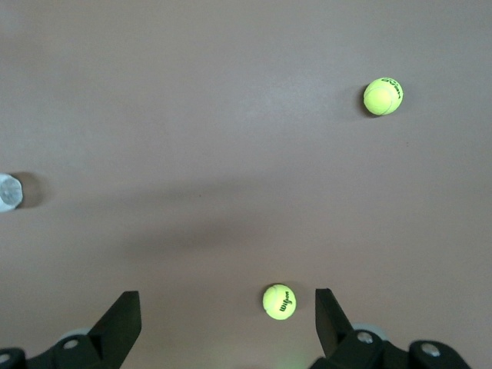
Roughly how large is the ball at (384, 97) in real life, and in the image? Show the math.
Physical size ≈ 6.4 cm
Edges: (370, 83), (395, 108)
Apparent size = sqrt((395 - 370)^2 + (108 - 83)^2) = 35 px
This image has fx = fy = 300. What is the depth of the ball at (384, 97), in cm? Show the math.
Distance from the camera = focal length * physical size / apparent size = 300 * 6.4 / 35 = 54.9 cm
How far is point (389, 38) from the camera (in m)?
0.56
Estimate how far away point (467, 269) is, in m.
0.64
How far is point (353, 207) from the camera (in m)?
0.62
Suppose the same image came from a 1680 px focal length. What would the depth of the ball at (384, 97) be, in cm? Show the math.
Distance from the camera = focal length * physical size / apparent size = 1680 * 6.4 / 35 = 307.2 cm
